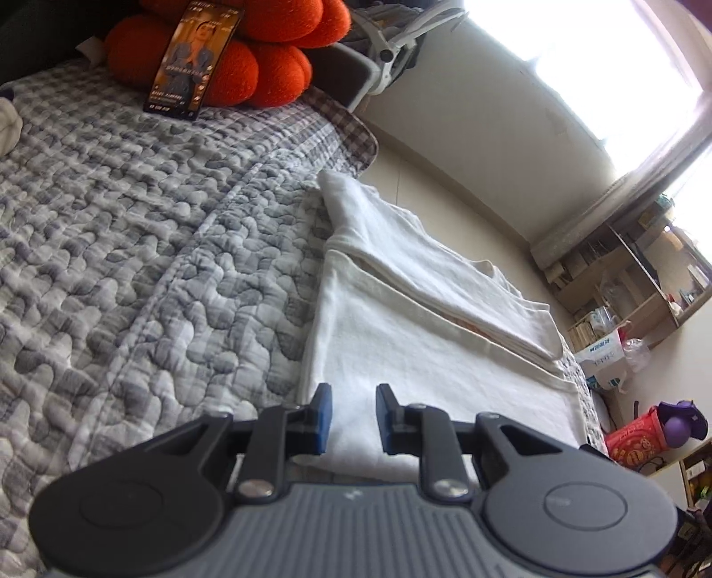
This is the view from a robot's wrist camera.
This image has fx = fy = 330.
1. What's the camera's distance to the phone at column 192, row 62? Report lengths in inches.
10.8 inches
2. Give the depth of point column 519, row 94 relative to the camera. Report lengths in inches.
62.9 inches
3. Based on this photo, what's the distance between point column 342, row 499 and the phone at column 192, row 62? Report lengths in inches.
17.3 inches
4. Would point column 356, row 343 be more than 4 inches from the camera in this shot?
Yes
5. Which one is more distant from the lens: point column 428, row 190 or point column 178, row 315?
Point column 428, row 190
